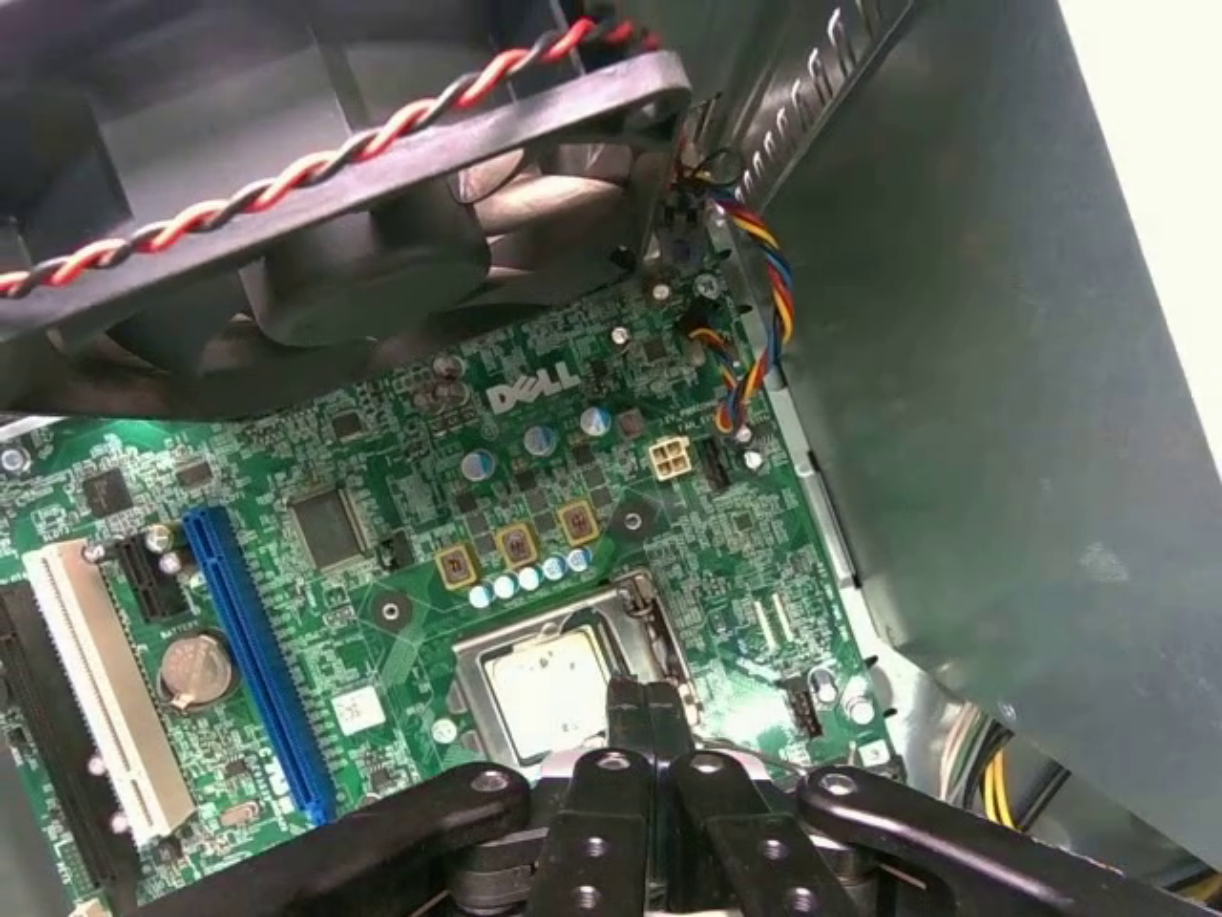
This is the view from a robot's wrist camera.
[request] To start with the leftmost of the two items in the image, which should the arm pick up, the coin battery at <193, 669> or the socket?
[reply] the coin battery
[request] If the arm must approach the socket from the side without crossing over the coin battery at <193, 669> in the image, should it come from the right or left?
[reply] right
